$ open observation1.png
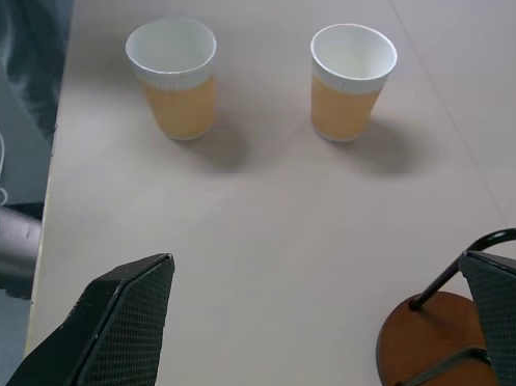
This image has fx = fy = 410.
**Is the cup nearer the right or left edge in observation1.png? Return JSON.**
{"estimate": "left"}

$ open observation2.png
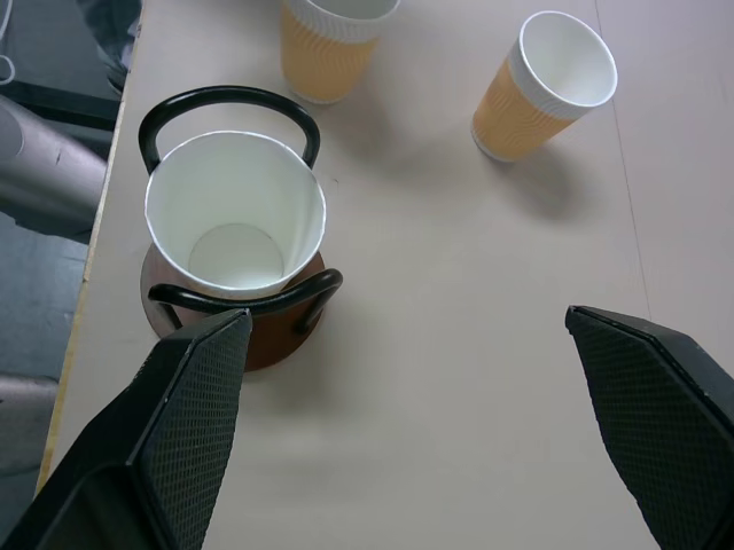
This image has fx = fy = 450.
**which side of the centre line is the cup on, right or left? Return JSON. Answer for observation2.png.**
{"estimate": "right"}

